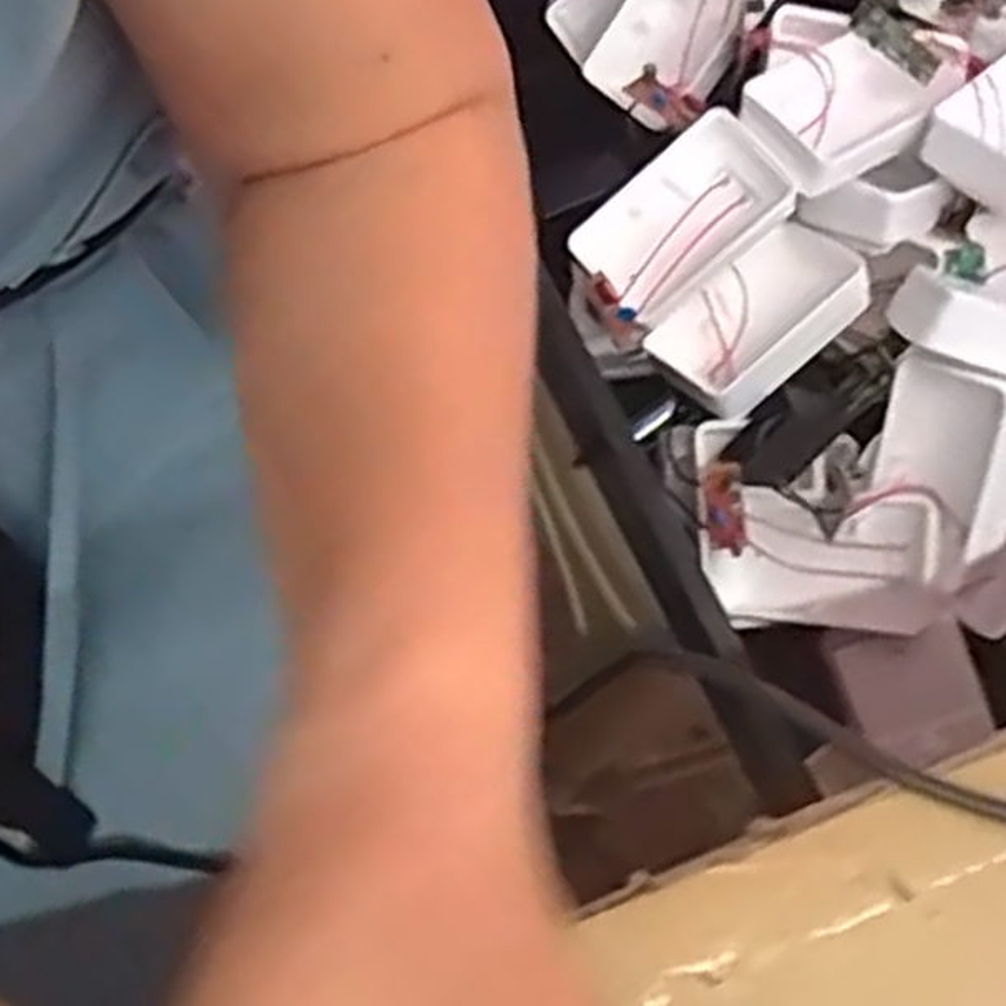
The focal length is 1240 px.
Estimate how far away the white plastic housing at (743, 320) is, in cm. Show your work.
Edges: (680, 387), (843, 244)
Real span ≈ 9.7 cm
Apparent span = √((843 - 680)² + (387 - 244)²) = 217 px
Depth = focal length × real span / apparent span = 1240 × 9.7 / 217 = 55.4 cm
